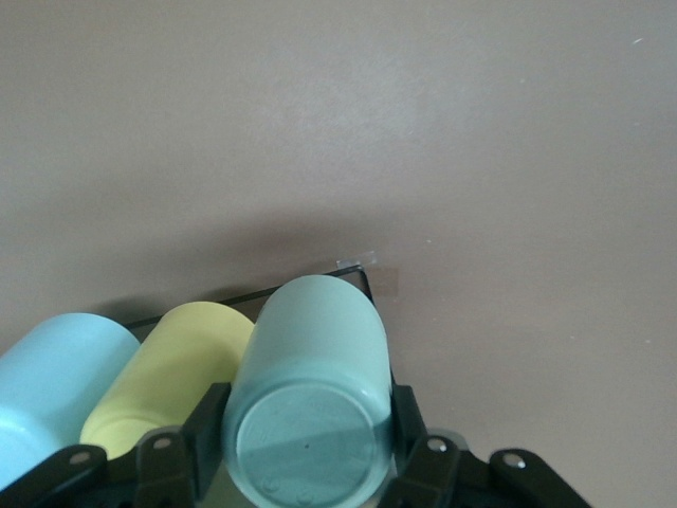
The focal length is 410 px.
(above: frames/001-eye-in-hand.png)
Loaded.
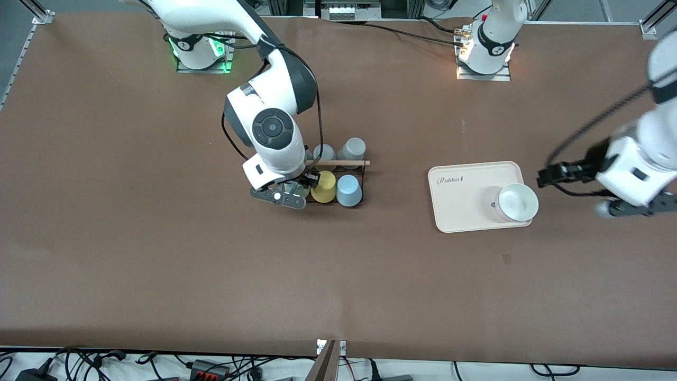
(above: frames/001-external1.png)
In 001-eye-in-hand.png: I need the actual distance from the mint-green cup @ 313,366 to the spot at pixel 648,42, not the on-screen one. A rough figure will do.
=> roughly 13 inches
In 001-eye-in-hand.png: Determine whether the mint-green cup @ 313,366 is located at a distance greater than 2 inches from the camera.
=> yes
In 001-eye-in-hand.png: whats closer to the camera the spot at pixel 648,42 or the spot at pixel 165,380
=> the spot at pixel 165,380
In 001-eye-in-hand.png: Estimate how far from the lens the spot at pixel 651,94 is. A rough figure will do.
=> roughly 12 inches
